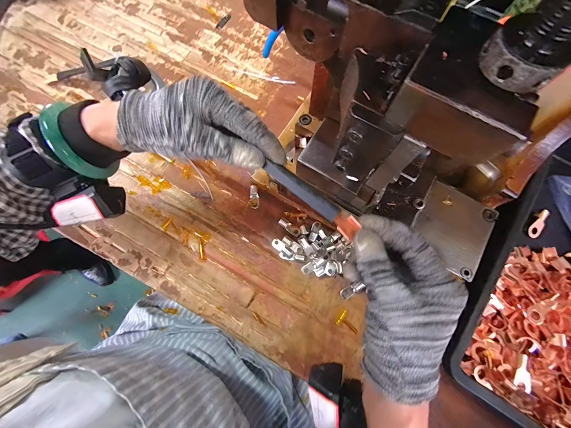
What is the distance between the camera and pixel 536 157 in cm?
24.2

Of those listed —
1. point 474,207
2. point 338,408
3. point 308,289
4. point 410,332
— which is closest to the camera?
point 410,332

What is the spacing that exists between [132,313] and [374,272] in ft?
1.441

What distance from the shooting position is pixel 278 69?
0.417m

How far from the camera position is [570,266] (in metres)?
0.313

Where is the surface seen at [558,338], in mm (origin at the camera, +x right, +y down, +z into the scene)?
(298, 136, 269)

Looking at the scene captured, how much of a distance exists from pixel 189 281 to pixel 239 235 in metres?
0.087

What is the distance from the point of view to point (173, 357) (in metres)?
0.296

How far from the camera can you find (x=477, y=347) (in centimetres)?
27.9

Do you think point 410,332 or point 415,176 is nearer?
point 410,332

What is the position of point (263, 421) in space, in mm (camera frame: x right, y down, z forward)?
(-31, 285, 338)

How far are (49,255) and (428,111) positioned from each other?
1.070 metres

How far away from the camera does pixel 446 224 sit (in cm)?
26.1

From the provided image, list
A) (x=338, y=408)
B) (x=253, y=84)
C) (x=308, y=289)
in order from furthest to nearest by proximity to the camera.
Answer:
(x=253, y=84), (x=308, y=289), (x=338, y=408)

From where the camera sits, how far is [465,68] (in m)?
0.110

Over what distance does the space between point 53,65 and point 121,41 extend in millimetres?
115

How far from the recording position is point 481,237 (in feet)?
0.844

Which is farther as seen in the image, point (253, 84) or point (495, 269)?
point (253, 84)

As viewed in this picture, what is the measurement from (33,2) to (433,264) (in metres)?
0.751

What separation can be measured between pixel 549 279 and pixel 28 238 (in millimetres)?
592

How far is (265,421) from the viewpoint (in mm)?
341

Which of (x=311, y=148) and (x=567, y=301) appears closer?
(x=311, y=148)

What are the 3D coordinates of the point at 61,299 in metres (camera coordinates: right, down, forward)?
(-0.841, 0.323, 0.926)
